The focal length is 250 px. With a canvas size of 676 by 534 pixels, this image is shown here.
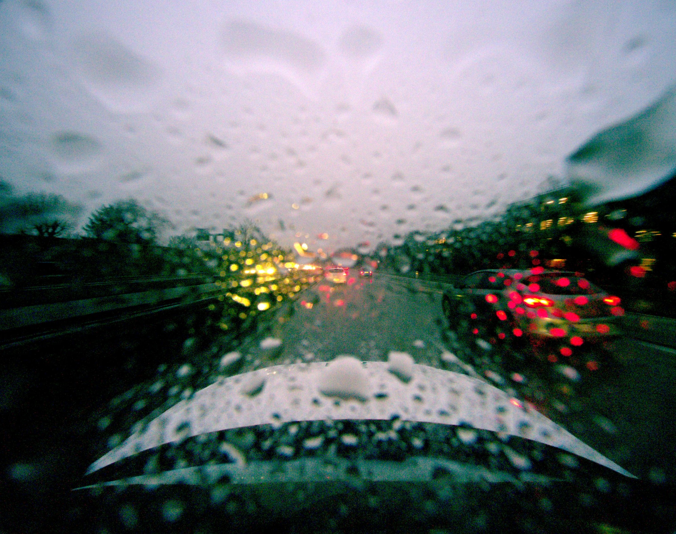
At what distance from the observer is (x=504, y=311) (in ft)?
15.9

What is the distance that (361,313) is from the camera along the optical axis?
825 cm

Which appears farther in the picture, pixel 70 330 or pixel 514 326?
pixel 514 326

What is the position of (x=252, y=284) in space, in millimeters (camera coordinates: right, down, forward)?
(-3687, 783, 10357)

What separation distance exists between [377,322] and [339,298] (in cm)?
1287

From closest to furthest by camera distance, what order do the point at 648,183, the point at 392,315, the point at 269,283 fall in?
1. the point at 392,315
2. the point at 269,283
3. the point at 648,183

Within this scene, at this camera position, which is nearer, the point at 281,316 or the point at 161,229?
the point at 281,316

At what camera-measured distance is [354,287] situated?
19.3 metres

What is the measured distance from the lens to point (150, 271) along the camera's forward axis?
27645 millimetres

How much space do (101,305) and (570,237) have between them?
128 ft

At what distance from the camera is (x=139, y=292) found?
14.0 ft

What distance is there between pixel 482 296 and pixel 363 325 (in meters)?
2.93

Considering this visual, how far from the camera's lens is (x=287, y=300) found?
1169cm

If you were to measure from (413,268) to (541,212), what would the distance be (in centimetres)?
1830

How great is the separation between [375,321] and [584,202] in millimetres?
43785

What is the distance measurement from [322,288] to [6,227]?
3425 cm

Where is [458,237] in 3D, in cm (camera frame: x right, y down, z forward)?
(2125, -515, 4639)

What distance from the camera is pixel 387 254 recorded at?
63031 millimetres

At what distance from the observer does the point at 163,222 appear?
140 ft

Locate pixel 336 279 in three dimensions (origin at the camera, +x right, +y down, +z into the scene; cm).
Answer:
(-52, 105, 1957)

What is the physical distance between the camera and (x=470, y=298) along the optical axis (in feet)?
19.7

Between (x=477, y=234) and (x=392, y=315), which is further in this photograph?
(x=477, y=234)

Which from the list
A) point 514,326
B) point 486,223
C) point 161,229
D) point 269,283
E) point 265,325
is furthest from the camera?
point 486,223
